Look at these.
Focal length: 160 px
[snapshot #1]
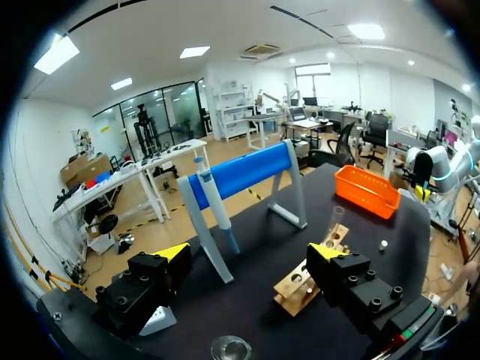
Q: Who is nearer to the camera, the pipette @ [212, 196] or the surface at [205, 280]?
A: The pipette @ [212, 196].
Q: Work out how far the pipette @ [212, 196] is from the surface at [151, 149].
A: 2.76 m.
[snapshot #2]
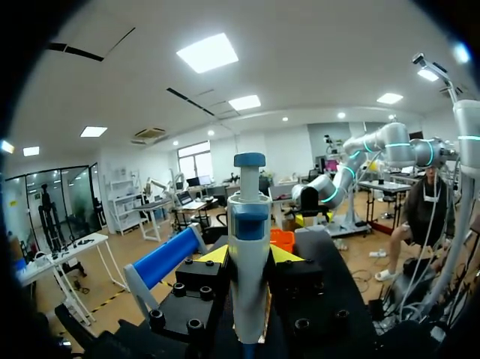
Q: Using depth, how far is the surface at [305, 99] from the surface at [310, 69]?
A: 1.34 m.
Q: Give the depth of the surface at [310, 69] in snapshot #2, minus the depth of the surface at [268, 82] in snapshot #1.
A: -2.92 m.
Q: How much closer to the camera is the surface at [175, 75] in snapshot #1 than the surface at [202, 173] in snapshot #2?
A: 1.92 m.
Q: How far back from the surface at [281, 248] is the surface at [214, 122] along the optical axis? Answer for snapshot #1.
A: 4.21 m.
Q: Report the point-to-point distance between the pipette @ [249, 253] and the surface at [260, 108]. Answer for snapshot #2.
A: 4.09 m.
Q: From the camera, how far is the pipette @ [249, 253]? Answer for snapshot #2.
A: 0.08 m.
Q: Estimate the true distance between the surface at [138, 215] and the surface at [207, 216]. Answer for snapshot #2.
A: 2.54 m.
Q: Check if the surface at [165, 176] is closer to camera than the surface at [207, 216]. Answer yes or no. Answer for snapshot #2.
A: No.
